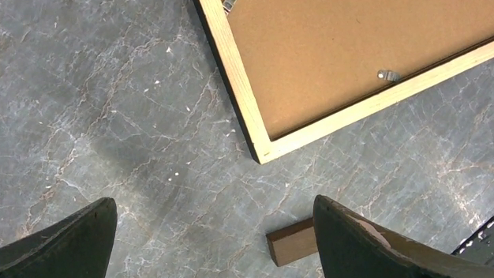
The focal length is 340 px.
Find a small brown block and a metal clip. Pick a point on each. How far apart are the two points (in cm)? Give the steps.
Small brown block: pixel (292, 241), depth ≈ 32.1 cm
Metal clip: pixel (230, 0), depth ≈ 25.8 cm
Difference in the image plane ≈ 20.6 cm
Depth difference = 32.1 − 25.8 = 6.3 cm
Straight-line distance = √(difference in the image plane² + depth difference²) = √(20.6² + 6.3²) = 21.5 cm
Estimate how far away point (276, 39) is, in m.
0.27
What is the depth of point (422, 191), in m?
0.36
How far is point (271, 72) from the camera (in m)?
0.28
